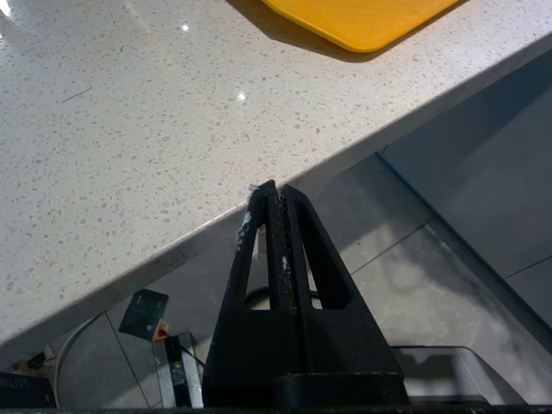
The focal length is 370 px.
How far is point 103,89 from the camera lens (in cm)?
29.1

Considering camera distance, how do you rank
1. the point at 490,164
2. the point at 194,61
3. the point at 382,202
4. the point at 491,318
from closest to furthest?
1. the point at 194,61
2. the point at 490,164
3. the point at 491,318
4. the point at 382,202

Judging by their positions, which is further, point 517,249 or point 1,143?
point 517,249

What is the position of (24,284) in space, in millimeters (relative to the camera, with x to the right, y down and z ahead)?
(-154, 47, 216)

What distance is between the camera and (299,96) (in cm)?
30.0

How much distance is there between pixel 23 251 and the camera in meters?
0.225

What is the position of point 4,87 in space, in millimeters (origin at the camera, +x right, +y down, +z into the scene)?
(-220, -97, 286)

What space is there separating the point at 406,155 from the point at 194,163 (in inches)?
38.53

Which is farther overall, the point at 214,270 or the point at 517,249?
the point at 214,270

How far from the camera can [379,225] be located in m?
1.213

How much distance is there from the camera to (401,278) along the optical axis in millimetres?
1131

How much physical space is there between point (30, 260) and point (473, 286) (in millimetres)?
1180

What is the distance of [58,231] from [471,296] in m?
1.154

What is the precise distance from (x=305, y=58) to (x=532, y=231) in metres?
0.818

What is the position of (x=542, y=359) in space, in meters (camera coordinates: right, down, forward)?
(0.706, 0.405, 1.041)

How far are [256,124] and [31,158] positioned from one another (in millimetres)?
166

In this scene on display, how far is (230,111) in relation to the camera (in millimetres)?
288

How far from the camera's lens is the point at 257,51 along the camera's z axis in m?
0.321

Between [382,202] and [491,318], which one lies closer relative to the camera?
[491,318]

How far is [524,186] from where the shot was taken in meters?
0.859

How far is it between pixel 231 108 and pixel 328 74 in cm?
8.8

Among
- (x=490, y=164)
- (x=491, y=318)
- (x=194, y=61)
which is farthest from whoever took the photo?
(x=491, y=318)

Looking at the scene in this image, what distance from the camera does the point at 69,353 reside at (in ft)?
3.254
